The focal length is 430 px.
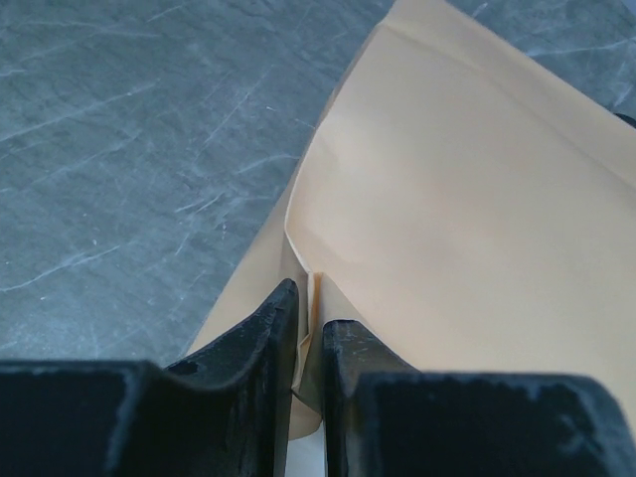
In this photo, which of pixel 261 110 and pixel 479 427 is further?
pixel 261 110

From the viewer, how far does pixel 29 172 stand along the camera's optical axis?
0.323 metres

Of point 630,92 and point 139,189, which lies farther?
point 630,92

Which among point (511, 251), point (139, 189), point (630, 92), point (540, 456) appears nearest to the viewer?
point (540, 456)

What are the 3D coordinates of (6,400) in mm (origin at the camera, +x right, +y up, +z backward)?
(-24, -12, -32)

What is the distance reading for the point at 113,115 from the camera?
0.336 metres

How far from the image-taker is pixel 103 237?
32.9 cm

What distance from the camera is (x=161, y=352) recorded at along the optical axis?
1.089 feet

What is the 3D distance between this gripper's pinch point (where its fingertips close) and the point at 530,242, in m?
0.209

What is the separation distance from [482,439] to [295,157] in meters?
0.341

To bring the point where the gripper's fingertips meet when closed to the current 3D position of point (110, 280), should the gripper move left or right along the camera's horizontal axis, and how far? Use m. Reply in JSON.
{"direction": "left", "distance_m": 0.155}

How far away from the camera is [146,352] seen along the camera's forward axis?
0.330 meters

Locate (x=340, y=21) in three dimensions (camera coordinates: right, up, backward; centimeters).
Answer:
(2.0, 18.9, -37.3)

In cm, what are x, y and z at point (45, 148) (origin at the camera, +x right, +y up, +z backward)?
(-20.6, 6.8, -32.6)

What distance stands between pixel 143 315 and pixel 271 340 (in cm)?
27.4

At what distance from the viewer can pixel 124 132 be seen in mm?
336

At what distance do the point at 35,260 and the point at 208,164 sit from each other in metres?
0.146

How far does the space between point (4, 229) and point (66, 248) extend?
0.147ft

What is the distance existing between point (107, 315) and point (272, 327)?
27.6 cm

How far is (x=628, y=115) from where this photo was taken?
0.421 metres

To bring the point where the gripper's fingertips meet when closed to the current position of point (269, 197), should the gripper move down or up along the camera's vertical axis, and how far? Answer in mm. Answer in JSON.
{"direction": "up", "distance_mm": 52}

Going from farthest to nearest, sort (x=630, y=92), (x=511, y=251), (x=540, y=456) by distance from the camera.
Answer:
(x=630, y=92) > (x=511, y=251) > (x=540, y=456)

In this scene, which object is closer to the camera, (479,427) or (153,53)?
(479,427)

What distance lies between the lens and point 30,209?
32.2 cm

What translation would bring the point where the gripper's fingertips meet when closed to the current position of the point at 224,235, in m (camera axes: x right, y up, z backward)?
(-0.072, 0.021, -0.196)

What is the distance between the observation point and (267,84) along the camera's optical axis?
14.11 inches

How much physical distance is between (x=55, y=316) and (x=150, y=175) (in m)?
0.127
